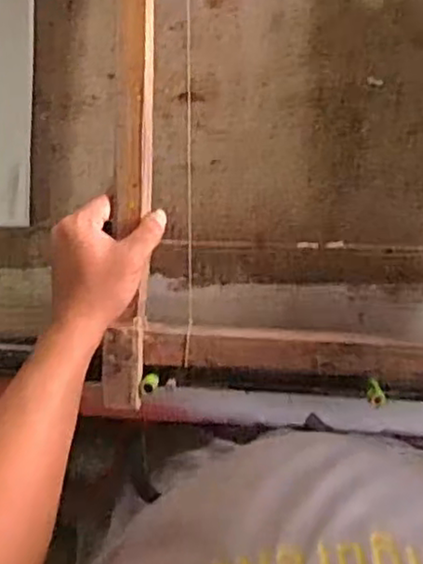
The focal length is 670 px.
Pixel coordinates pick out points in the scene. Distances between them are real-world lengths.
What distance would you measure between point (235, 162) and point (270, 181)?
38mm

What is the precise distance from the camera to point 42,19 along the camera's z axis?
0.611 meters

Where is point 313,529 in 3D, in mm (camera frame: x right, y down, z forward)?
(56, 133, 409)

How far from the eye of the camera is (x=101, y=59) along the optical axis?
24.56 inches

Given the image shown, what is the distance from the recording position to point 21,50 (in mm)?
614

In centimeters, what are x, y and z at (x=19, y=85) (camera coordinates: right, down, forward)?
(-18.7, -19.1, 62.0)

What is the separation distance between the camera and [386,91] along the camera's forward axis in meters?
0.607

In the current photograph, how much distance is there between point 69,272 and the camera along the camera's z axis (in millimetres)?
548

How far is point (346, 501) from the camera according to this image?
0.432 meters

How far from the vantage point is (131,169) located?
576mm

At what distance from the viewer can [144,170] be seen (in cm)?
58.8

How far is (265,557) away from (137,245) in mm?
261

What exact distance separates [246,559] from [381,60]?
0.431 m

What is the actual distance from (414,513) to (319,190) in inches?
11.63

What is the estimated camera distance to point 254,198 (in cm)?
63.4

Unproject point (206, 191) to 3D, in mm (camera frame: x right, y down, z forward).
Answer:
(-5, -88, 632)
